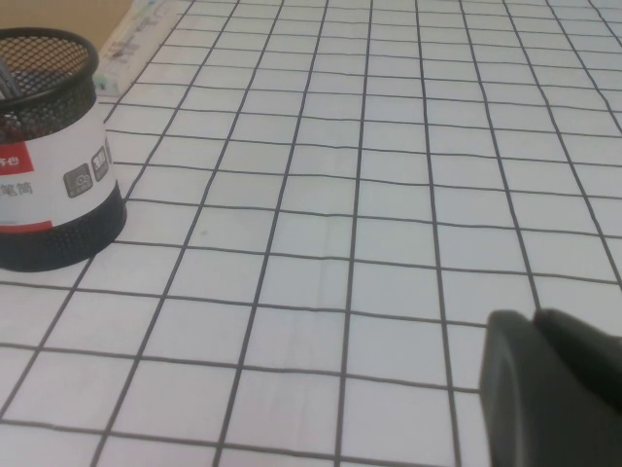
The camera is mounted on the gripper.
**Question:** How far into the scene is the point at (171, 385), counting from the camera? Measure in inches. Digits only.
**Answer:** 10

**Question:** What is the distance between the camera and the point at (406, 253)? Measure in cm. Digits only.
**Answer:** 33

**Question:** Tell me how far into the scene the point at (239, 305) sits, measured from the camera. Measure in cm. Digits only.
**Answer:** 30

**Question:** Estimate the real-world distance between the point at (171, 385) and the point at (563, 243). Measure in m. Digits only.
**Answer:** 0.23

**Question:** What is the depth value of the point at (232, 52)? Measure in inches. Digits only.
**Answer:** 21

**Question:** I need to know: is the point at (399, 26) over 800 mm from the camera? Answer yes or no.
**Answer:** No.

